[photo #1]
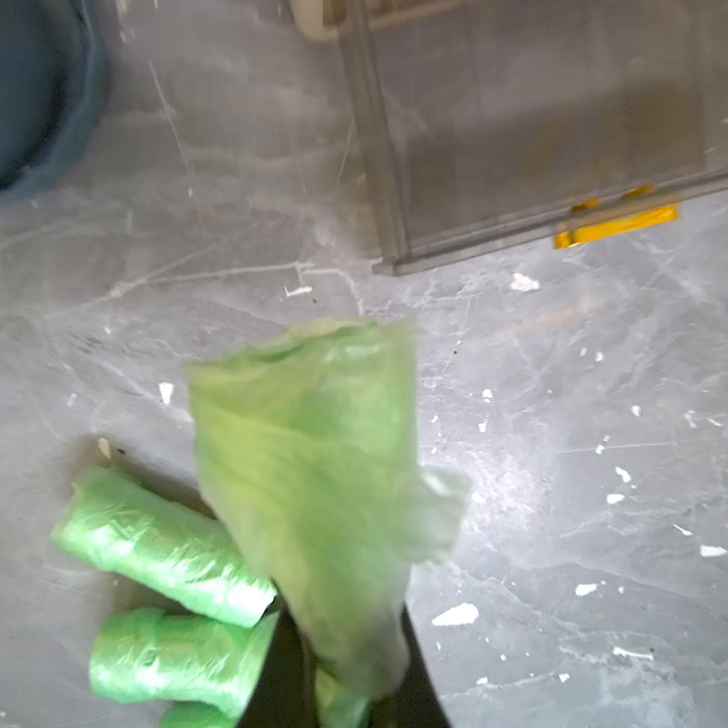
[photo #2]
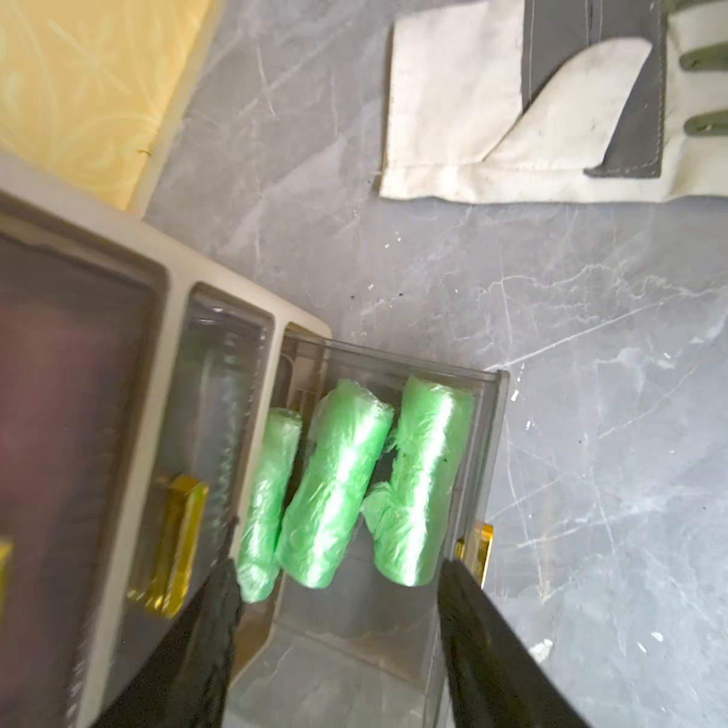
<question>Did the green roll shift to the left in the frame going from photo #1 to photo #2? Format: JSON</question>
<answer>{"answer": "no"}</answer>
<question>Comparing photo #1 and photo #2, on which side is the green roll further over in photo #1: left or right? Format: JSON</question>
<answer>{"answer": "left"}</answer>
